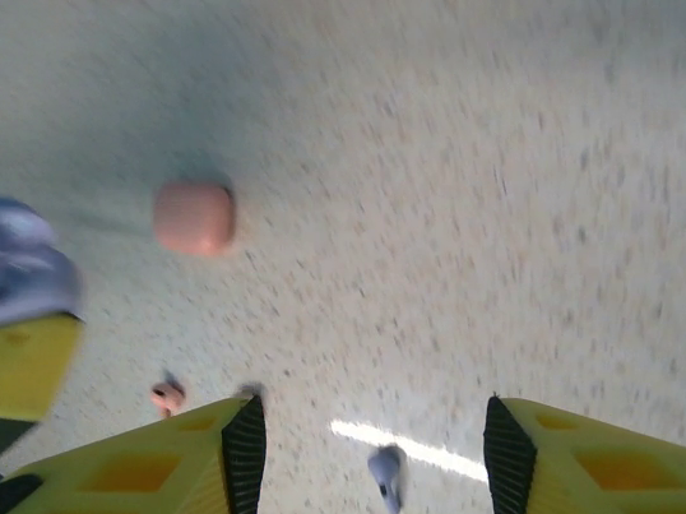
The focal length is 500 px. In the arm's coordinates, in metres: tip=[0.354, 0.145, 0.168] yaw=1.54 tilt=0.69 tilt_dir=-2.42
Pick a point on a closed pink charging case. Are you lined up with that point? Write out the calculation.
Closed pink charging case: pixel (195, 217)
Going straight down, the gripper lands at: (538, 319)
Gap right in the image ≈ -0.194 m
Gap up in the image ≈ 0.052 m
Image right, in the arm's axes = (cos(yaw), sin(yaw)) = (cos(1.54), sin(1.54)) = (0.031, 1.000)
Image up, in the arm's axes = (-sin(yaw), cos(yaw)) = (-1.000, 0.031)
Move = gap right × image right + gap up × image up = -0.194 × (0.031, 1.000) + 0.052 × (-1.000, 0.031) = (-0.058, -0.192) m
New position = tip + move = (0.354, 0.145) + (-0.058, -0.192) = (0.296, -0.047) m
Distance to move = √((-0.058)² + (-0.192)²) = 0.201 m
Lined up (within 0.02 m)? 0.201 ≥ 0.02, so no
